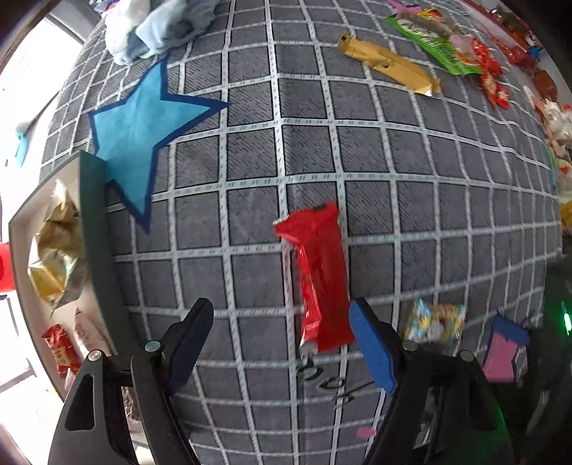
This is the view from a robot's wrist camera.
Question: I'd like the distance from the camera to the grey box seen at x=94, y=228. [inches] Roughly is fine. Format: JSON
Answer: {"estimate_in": 7}

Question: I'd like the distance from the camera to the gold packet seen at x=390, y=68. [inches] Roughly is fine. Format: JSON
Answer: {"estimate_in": 7}

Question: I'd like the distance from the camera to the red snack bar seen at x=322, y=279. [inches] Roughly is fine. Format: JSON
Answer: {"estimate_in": 7}

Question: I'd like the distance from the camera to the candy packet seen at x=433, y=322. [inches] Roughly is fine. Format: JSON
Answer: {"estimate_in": 7}

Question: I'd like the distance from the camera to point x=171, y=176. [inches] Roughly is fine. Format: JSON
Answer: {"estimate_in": 7}

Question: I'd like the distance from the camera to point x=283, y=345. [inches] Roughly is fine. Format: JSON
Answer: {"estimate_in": 8}

